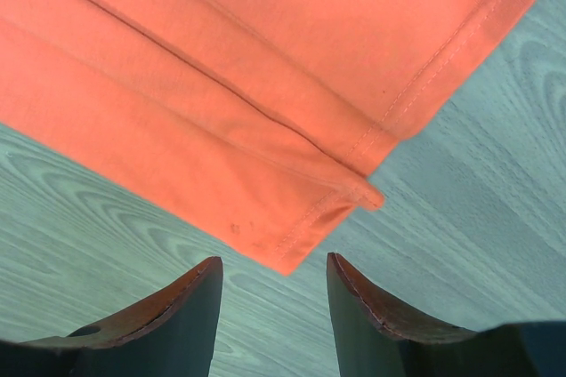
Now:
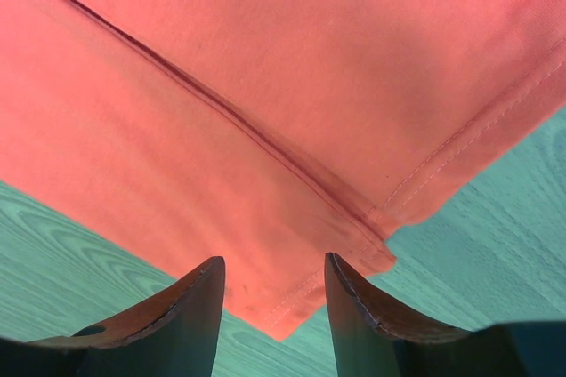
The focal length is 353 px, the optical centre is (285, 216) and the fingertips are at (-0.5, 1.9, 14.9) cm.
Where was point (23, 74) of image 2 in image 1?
out of view
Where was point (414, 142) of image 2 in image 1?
[407, 56]
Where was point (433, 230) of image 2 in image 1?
[418, 149]
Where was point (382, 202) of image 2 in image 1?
[380, 117]
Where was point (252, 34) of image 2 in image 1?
out of view
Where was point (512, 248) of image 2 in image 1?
[487, 164]
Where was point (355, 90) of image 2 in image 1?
[353, 6]
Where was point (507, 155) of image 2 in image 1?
[482, 68]
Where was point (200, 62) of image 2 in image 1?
out of view
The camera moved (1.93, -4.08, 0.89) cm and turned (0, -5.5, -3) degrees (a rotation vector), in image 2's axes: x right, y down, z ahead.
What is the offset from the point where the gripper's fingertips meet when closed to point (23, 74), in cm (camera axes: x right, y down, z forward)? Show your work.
In image 1: out of view, so can't triangulate
Depth ≈ 15.7 cm
Right of the camera ≈ -11.8 cm
Down from the camera ≈ -6.4 cm
Offset = (right, down, depth) − fingertips = (-11.8, -6.4, 15.7) − (-0.5, 1.9, 14.9) = (-11.3, -8.3, 0.8) cm
Between the fingers? no
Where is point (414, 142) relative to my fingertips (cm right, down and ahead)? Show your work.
In image 1: (407, 56)
Lens distortion: small
Without the rotation = (407, 56) rotated by (0, 5.5, 3) degrees = (455, 57)
Disparity in y = 57 − 142 = -85 px
Pixels from centre = 57 − 216 = -159 px
Depth = (focal length × move down − pixels from centre × move ahead) / disparity = (353 × (-4.08) − (-159) × 0.89) / (-85) = (-1440.24 − (-141.51)) / (-85) = -1298.73 / (-85) = 15.3 cm
Right of the camera = (x − centre x) × depth / focal length = (414 − 285) × 15.3 / 353 = 5.6 cm
Down from the camera = (y − centre y) × depth / focal length = (142 − 216) × 15.3 / 353 = -3.2 cm
Offset = (right, down, depth) − fingertips = (5.6, -3.2, 15.3) − (-0.5, 1.9, 14.9) = (6.1, -5.1, 0.4) cm
Between the fingers? no
